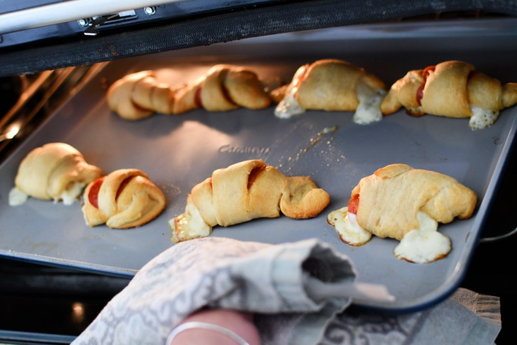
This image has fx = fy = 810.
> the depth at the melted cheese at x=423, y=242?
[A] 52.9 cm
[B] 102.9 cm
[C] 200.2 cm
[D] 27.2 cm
A
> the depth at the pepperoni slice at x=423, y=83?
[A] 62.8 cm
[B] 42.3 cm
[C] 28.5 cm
A
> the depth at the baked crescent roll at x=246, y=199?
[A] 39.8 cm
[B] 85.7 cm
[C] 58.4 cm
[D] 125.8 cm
C
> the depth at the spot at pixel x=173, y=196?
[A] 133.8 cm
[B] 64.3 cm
B
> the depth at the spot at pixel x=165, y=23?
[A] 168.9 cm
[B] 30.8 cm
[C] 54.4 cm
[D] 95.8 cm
C
